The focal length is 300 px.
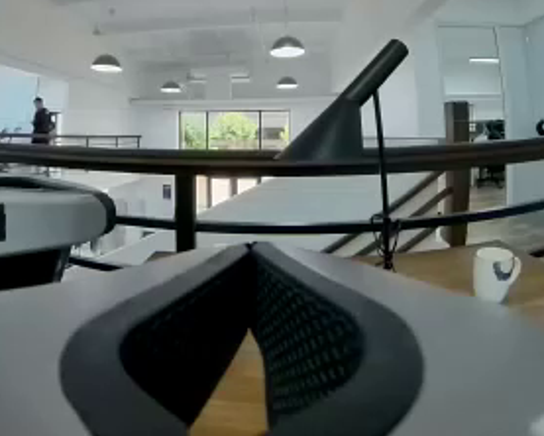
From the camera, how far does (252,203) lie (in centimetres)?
242.0

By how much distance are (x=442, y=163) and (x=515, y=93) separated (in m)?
3.896

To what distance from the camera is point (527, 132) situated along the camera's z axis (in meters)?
3.302

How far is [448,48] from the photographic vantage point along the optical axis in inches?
129.60

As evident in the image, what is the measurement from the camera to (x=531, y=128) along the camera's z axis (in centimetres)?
326.8

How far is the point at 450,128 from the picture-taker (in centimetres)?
225.2

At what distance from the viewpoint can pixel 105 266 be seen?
1.067 metres

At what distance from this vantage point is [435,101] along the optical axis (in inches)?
122.33

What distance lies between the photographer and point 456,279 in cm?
81.0

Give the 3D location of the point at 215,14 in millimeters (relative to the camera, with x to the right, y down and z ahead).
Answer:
(-1046, -3602, 4439)

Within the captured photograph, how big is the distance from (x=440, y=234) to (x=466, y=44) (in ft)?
9.408

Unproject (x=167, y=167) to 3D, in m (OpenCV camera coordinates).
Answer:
(-0.331, -0.146, 0.915)

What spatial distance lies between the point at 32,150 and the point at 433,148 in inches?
56.36

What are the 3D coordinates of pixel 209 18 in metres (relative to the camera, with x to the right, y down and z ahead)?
(-1.149, -3.503, 4.427)

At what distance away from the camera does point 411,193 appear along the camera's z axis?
2.449 metres
